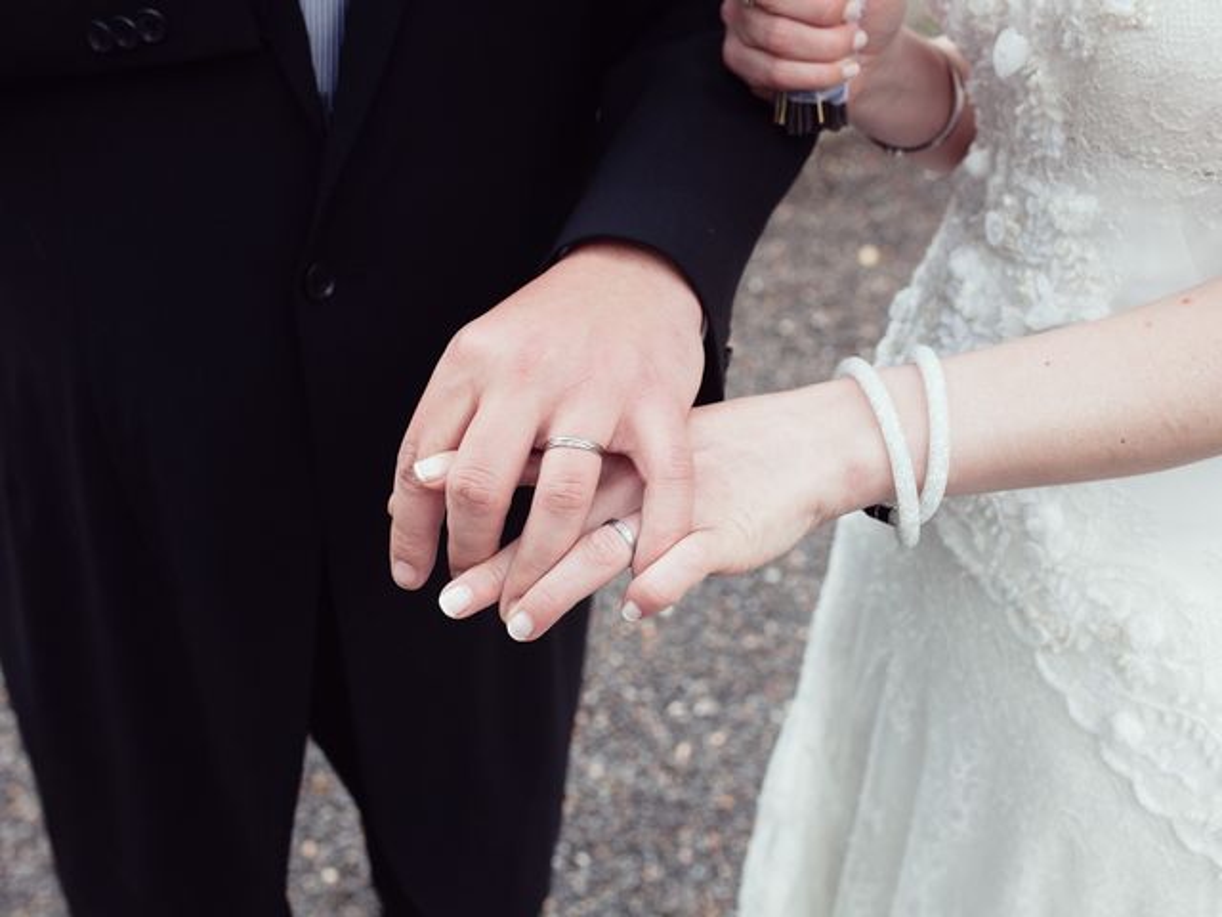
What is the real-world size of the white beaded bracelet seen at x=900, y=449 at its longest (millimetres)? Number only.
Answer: 70
